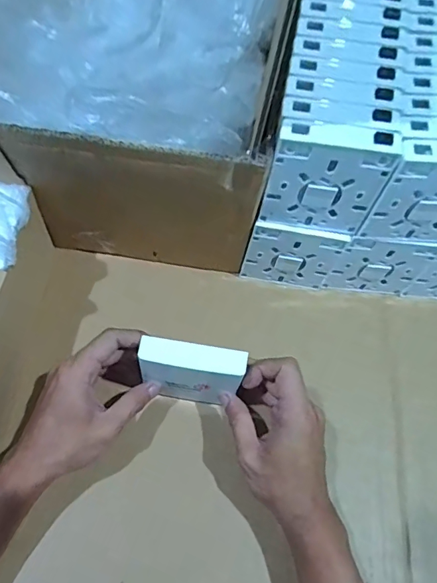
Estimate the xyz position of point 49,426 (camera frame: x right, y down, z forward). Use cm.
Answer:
(-13.2, 10.5, 31.0)

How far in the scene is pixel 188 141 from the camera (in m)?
0.341

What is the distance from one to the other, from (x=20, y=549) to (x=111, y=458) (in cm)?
10.7

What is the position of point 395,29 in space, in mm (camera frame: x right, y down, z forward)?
(135, -195, 396)

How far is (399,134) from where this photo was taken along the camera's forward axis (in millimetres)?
345

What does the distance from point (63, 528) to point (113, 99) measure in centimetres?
33.6

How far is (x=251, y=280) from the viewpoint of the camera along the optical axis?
18.86 inches

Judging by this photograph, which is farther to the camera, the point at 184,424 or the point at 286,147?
the point at 184,424

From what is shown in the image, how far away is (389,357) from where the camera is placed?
0.457 metres

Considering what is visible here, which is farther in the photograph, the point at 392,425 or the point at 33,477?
the point at 392,425

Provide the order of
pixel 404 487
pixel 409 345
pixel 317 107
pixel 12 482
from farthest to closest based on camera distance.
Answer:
pixel 409 345 > pixel 404 487 > pixel 317 107 > pixel 12 482

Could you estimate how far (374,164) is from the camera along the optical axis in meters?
0.345

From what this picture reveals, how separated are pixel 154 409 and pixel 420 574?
28.0cm

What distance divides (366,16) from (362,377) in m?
0.305

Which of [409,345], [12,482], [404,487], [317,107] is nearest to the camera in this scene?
[12,482]

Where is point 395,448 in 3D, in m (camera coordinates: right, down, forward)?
(0.171, 0.154, 0.407)

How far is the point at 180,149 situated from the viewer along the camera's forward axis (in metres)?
0.346

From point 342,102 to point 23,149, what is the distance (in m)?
0.243

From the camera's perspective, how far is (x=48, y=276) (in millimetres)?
453

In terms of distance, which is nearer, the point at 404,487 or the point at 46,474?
the point at 46,474

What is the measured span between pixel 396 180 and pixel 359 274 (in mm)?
127

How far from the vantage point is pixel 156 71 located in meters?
0.389

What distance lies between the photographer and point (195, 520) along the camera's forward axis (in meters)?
0.350
